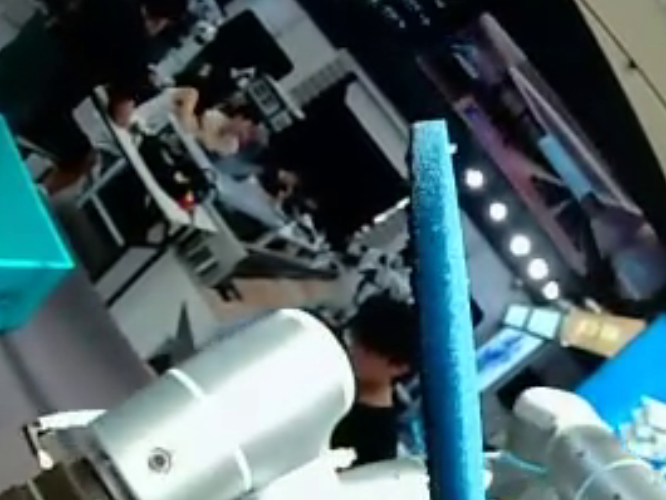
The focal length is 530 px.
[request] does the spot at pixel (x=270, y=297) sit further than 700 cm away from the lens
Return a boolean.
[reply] False
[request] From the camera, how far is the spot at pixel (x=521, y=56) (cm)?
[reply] 542.3
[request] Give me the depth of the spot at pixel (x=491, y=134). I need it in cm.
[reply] 559.6
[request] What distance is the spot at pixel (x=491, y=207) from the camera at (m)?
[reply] 5.820
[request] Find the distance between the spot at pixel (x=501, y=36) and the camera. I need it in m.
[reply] 5.435
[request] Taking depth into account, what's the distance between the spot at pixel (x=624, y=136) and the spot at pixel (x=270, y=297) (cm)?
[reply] 431.5
